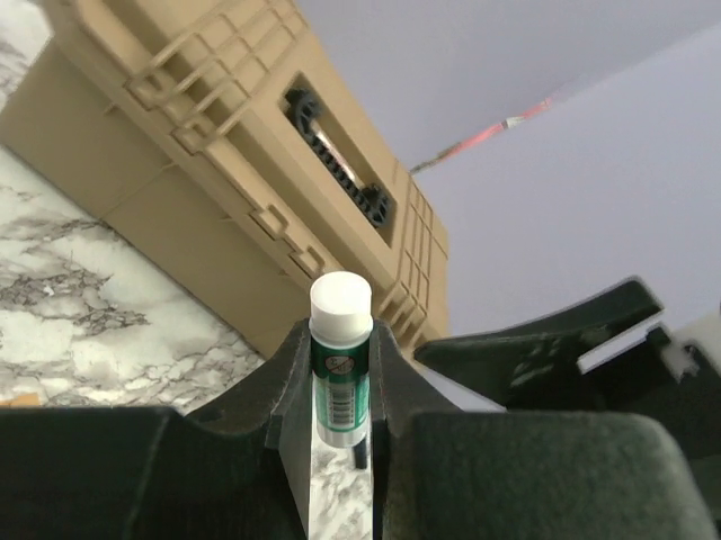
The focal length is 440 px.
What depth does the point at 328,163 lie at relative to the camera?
1.283 ft

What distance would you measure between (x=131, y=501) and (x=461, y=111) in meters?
0.894

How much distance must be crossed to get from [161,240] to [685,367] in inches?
16.23

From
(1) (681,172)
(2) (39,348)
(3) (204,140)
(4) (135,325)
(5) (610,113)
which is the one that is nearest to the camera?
(3) (204,140)

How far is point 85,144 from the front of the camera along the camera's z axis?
0.349 metres

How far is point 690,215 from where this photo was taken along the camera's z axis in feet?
2.260

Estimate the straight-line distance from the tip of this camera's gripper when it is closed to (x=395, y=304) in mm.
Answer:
273

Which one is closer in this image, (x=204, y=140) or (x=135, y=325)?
(x=204, y=140)

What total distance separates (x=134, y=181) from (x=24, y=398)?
0.187 meters

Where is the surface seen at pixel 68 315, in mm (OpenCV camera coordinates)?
(-253, 34, 373)

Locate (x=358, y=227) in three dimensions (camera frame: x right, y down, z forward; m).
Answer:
(-0.005, -0.042, 0.387)

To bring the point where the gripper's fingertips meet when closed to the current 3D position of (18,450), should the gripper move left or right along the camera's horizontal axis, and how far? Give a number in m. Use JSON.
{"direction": "left", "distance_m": 0.018}

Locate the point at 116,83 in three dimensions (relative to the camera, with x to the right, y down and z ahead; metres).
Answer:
(-0.162, -0.125, 0.285)

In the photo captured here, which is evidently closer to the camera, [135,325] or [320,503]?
[135,325]

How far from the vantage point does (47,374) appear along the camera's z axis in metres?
0.346

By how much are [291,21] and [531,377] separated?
382 millimetres

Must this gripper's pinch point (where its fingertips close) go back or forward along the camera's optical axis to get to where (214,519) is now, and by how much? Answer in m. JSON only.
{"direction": "back", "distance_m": 0.099}

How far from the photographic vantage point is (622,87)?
2.534 feet

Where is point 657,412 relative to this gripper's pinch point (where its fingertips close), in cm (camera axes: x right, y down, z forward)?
(14.1, 4.4, 5.1)

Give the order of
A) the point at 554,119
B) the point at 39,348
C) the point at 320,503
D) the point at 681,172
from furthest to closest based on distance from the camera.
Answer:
the point at 554,119 > the point at 681,172 > the point at 320,503 > the point at 39,348

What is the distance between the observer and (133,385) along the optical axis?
1.313 feet

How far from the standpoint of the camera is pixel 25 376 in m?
0.334

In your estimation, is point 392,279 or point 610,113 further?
point 610,113

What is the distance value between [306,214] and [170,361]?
215 mm

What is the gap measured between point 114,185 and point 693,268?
0.787 metres

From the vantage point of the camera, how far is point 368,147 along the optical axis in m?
0.472

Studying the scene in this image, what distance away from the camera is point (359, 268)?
15.62 inches
